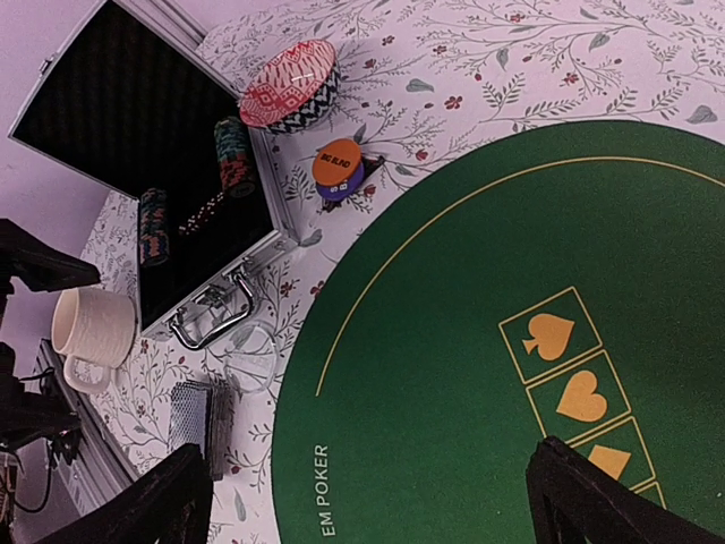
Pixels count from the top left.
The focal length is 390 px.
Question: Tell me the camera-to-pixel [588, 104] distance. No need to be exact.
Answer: The z-distance from the camera to pixel [588, 104] is 25 centimeters.

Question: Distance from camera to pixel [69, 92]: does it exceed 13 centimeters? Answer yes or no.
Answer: Yes

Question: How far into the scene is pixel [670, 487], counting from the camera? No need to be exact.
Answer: The range from the camera to pixel [670, 487] is 15 centimeters.

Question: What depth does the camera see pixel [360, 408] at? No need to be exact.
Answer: In this image, the depth of pixel [360, 408] is roughly 26 centimeters.

